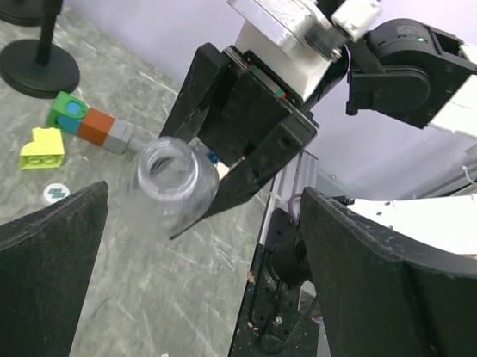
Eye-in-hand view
Which way, right or left in the camera view, would the bottle @ column 172, row 181 need to slide to close the horizontal gap with the white cap @ column 56, row 191?
Answer: left
Which would be the incorrect pick if the instruction was 'take the one on the right in this view', the bottle @ column 172, row 181 or the white cap @ column 56, row 191?
Answer: the white cap
